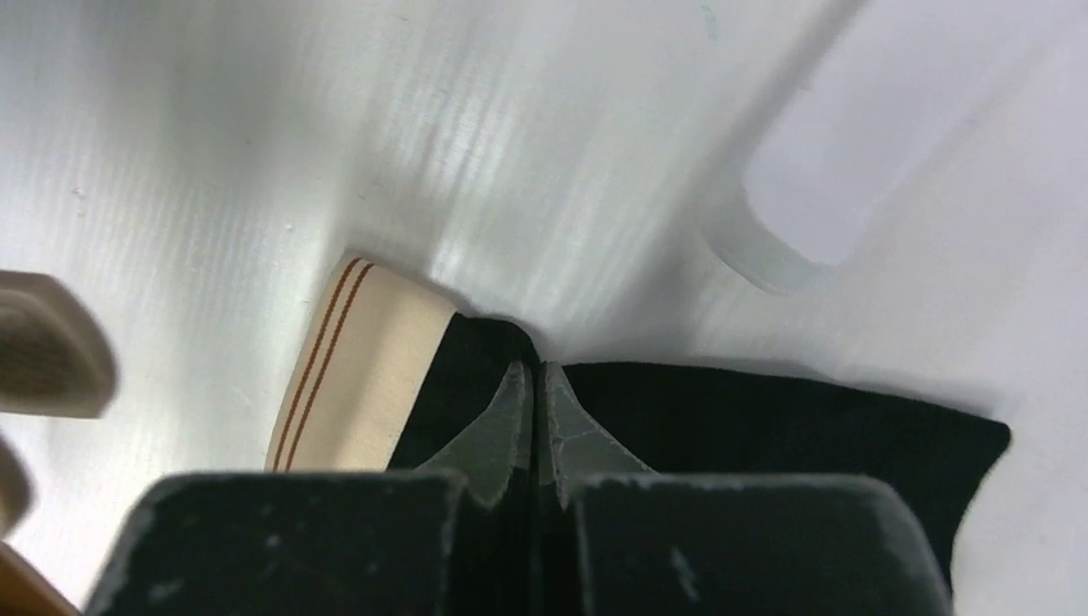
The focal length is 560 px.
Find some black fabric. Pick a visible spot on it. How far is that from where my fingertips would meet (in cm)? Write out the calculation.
Where the fingertips would meet: pixel (535, 372), depth ≈ 15.0 cm
Black fabric: pixel (705, 420), depth ≈ 15.0 cm
Ahead = object depth - fingertip depth = 15.0 - 15.0 = 0.0 cm
Right of the fingertips ≈ 4.6 cm
Down from the fingertips ≈ 1.3 cm
Straight-line distance = √(ahead² + right² + down²) = √(0.0² + 4.6² + 1.3²) = 4.8 cm
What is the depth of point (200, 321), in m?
0.167
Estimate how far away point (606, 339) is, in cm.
15.1
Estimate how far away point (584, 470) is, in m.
0.078
